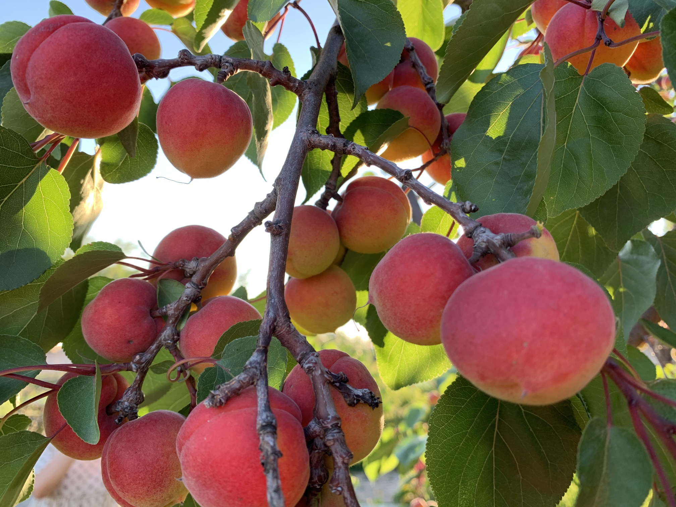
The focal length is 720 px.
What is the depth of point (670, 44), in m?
0.22
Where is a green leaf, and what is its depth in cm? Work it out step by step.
Location: (501, 142)
Edge pixels: (482, 215), (520, 65)
Size in the image = sqrt((520 - 482)^2 + (215 - 65)^2) = 155 px
True size: about 6.6 cm
Depth = focal length * true size / size in the image = 720 * 6.6 / 155 = 30.7 cm
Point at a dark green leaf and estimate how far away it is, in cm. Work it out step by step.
Location: (592, 134)
Edge pixels: (573, 207), (611, 63)
Size in the image = sqrt((611 - 573)^2 + (207 - 63)^2) = 149 px
True size: about 6.2 cm
Depth = focal length * true size / size in the image = 720 * 6.2 / 149 = 30.0 cm
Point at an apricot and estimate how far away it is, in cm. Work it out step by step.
Location: (529, 330)
Edge pixels: (441, 331), (614, 330)
Size in the image = sqrt((614 - 441)^2 + (331 - 330)^2) = 173 px
True size: about 4.6 cm
Depth = focal length * true size / size in the image = 720 * 4.6 / 173 = 19.1 cm
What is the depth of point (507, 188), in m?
0.29
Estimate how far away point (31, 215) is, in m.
0.32
